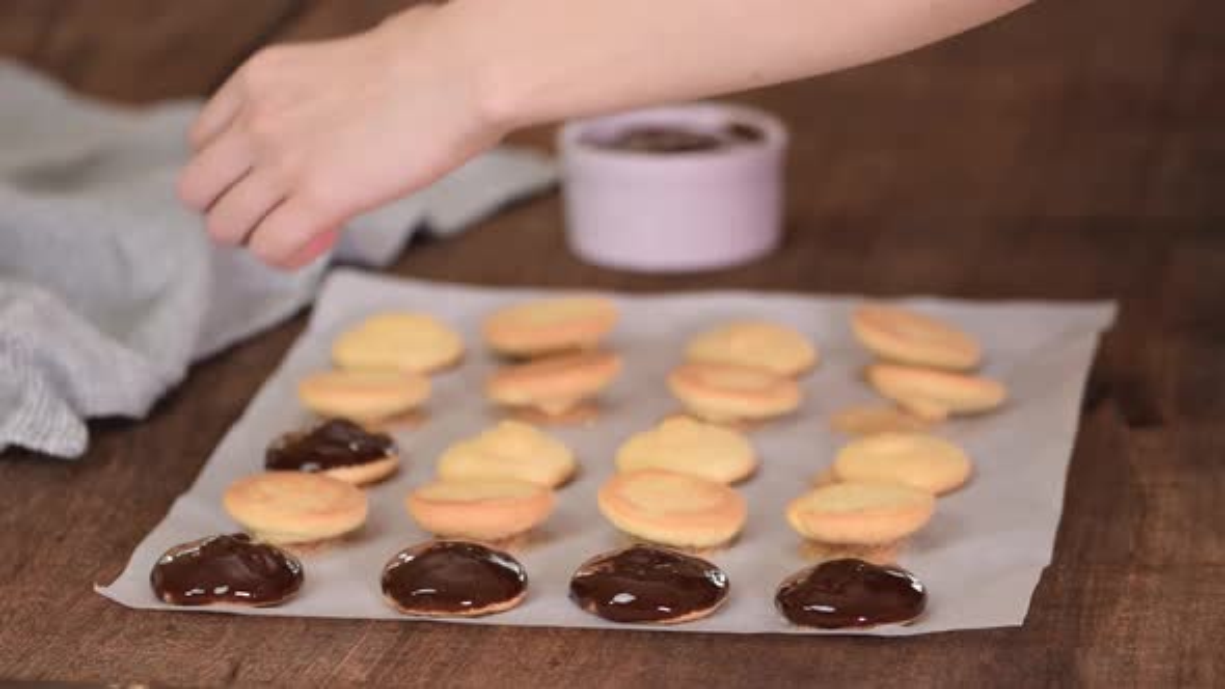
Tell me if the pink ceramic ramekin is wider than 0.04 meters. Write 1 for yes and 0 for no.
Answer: 1
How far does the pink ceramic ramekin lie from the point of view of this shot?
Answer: About 1.28 meters
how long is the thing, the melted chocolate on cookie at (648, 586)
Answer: About 0.05 meters
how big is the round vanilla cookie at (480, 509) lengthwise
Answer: About 0.05 meters
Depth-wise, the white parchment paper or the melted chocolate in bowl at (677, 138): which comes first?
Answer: The white parchment paper
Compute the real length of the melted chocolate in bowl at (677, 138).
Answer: About 0.07 meters
